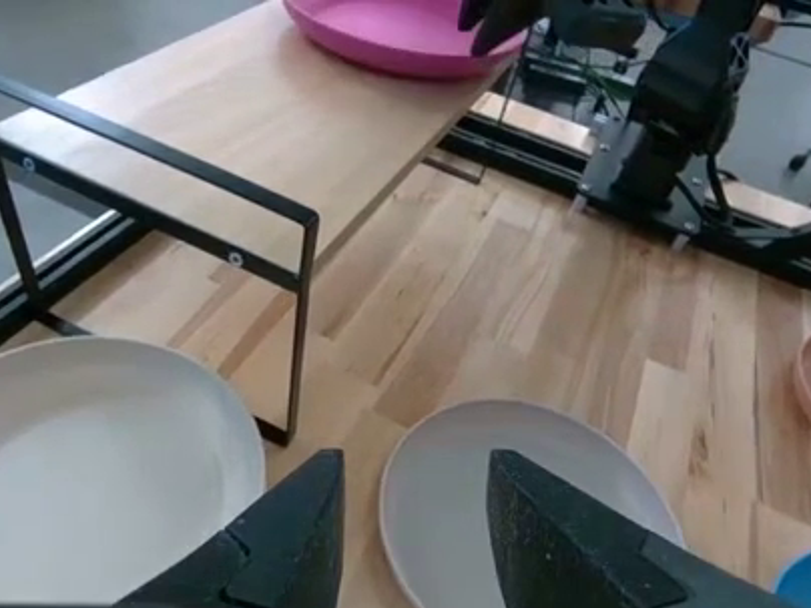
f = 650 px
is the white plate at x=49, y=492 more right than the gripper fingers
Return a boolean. false
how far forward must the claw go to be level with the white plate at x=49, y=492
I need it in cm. approx. 22.5 cm
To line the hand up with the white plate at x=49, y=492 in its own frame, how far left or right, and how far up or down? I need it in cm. left: 19.1 cm, down: 13.8 cm
